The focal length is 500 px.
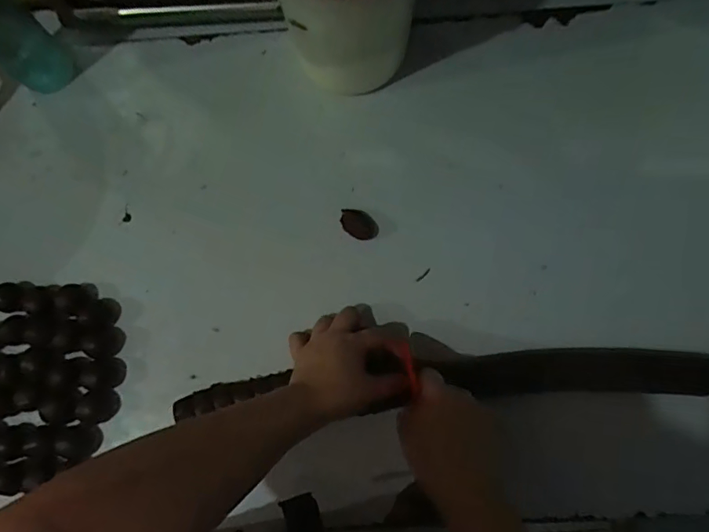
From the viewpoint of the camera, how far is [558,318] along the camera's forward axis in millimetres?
566

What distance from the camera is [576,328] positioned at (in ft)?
1.84

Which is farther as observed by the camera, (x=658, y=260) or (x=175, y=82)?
(x=175, y=82)

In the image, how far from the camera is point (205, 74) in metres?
0.65

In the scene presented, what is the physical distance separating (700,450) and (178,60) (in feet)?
2.52

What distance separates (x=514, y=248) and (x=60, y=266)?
543 millimetres

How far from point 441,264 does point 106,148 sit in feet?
1.46

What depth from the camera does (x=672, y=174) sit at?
1.802 feet

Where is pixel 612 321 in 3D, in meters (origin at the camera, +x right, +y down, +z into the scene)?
(0.284, 0.061, 0.551)

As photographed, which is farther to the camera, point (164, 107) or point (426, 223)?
point (164, 107)

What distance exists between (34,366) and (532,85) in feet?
2.12

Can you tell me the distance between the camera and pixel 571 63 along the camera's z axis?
0.56 meters

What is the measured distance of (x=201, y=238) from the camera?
612 mm

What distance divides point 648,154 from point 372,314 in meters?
0.35

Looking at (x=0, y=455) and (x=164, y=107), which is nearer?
(x=0, y=455)

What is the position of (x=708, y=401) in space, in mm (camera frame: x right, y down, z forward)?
(373, 142, 527)

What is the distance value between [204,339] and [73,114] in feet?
1.14

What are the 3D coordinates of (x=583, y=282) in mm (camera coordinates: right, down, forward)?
(258, 19, 563)

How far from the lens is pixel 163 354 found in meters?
0.58

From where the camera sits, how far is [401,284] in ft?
1.92

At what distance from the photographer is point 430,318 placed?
580 millimetres
